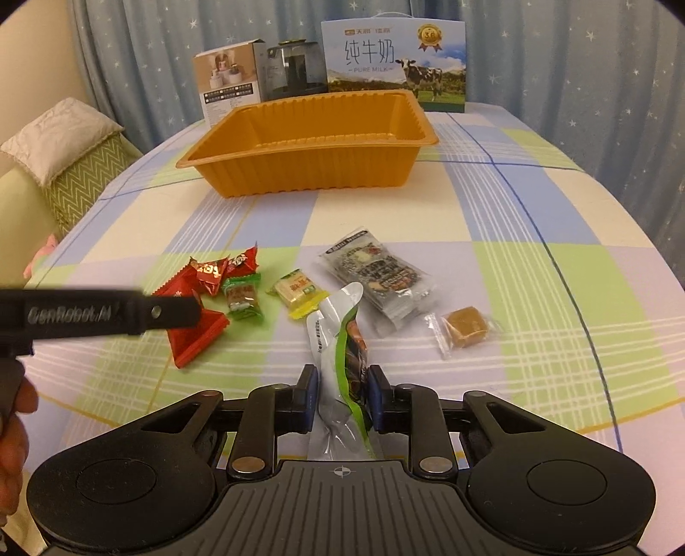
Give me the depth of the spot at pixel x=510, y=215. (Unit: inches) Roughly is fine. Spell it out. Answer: eleven inches
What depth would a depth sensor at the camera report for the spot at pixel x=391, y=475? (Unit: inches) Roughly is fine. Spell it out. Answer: two inches
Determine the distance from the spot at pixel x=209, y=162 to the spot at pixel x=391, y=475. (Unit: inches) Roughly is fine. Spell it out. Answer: thirteen inches
